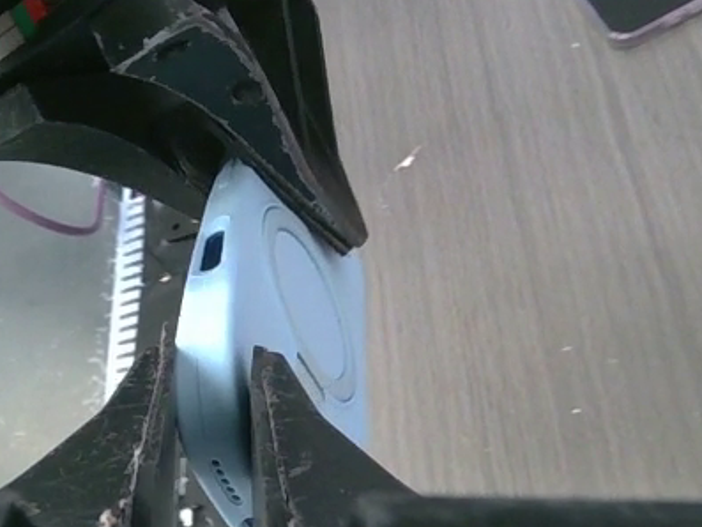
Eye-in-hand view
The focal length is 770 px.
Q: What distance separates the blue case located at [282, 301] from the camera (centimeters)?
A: 18.9 cm
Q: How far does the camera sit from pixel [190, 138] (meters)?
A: 0.208 m
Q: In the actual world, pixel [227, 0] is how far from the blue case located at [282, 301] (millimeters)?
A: 73 mm
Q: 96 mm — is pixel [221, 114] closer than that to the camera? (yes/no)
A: no
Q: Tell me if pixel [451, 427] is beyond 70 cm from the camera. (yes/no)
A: no
